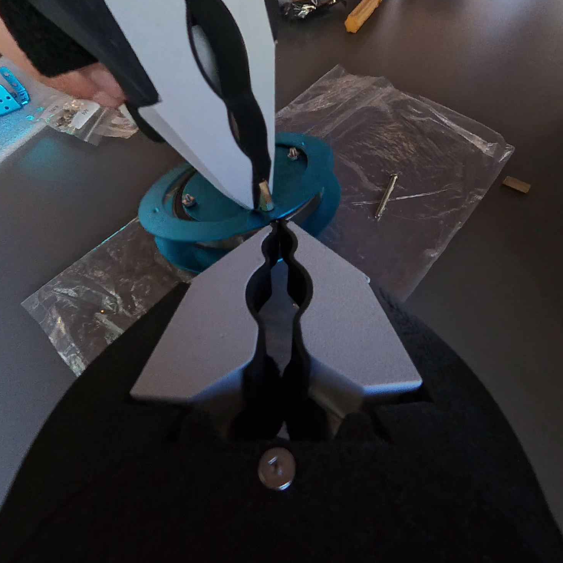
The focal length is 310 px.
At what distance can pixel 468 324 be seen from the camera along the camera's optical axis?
167mm

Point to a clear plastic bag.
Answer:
[414, 141]

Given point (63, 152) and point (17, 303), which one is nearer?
point (17, 303)

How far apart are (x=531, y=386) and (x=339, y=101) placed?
0.240 metres

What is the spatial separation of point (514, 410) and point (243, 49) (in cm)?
19.5

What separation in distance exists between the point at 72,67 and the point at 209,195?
8.2 centimetres

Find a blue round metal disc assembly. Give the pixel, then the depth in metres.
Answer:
[203, 215], 0.162 metres

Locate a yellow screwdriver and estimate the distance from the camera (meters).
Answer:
(364, 10), 0.296 meters

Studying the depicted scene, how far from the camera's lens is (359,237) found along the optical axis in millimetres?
195

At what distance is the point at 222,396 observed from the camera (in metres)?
0.069

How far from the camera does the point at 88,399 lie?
66 millimetres

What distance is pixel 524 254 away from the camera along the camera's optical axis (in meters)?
0.180

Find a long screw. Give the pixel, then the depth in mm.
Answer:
(386,196), 204 mm

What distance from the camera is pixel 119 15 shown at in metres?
0.076

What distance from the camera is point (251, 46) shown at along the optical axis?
10.9 cm

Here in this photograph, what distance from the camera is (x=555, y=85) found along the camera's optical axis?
240 millimetres

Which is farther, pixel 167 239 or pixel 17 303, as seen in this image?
pixel 17 303

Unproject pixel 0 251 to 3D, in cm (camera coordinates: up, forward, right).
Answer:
(2.3, 21.6, -19.6)

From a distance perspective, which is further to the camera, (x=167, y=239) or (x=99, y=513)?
(x=167, y=239)

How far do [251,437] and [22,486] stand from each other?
110 millimetres

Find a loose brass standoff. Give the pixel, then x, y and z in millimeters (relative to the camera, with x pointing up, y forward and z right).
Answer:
[515,185], at (65, 196, 154)

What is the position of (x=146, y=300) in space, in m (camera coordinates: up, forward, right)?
(-0.009, 0.189, -0.081)
